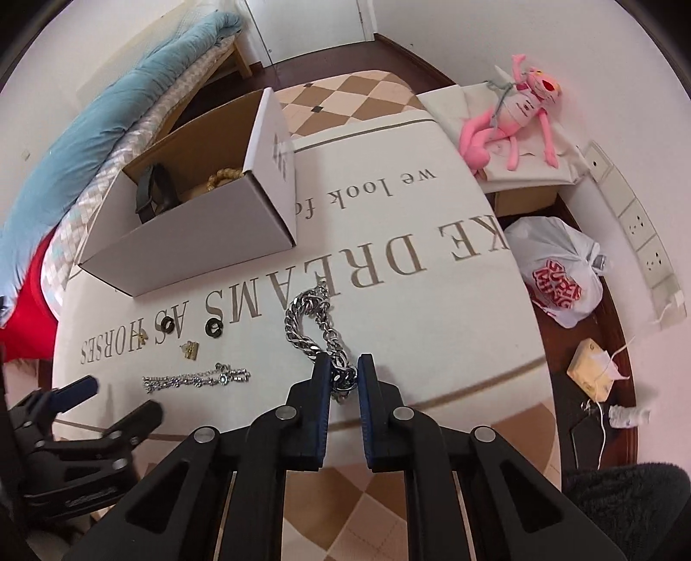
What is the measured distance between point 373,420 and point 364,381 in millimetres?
22

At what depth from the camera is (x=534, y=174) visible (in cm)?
44.4

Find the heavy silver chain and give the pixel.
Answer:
(318, 328)

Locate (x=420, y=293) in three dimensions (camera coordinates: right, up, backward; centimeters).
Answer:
(4.5, 0.0, -15.0)

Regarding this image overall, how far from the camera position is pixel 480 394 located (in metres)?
0.122

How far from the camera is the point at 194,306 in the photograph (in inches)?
7.03

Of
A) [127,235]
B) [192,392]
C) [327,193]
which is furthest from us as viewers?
[327,193]

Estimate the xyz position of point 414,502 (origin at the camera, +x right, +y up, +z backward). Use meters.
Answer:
(0.016, -0.046, -0.044)

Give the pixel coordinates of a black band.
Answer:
(152,194)

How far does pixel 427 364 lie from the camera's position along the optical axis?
13.5cm

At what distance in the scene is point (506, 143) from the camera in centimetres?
51.3

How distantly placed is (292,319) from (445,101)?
2.542ft

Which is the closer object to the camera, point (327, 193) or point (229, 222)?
point (229, 222)

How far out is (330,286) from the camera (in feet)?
0.534

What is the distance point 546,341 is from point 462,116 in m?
0.622

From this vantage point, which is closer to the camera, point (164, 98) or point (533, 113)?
point (533, 113)

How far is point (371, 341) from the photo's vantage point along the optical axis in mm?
145

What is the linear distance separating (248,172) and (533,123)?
0.750 meters

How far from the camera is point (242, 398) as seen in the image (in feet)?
0.478
